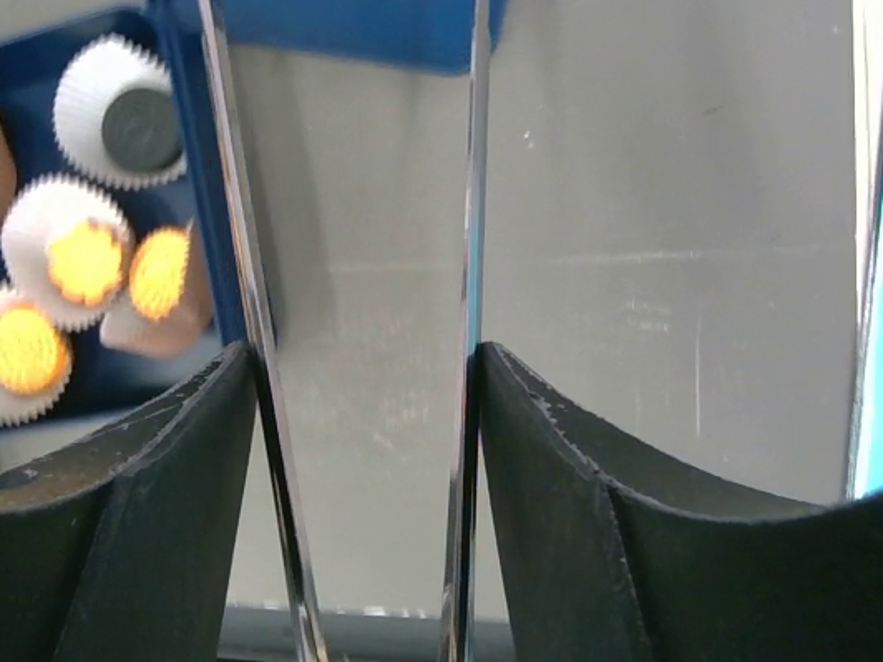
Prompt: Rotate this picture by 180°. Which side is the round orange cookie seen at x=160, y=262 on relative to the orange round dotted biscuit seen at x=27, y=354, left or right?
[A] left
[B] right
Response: A

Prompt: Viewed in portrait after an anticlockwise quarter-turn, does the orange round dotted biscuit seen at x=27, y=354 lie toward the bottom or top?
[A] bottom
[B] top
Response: A

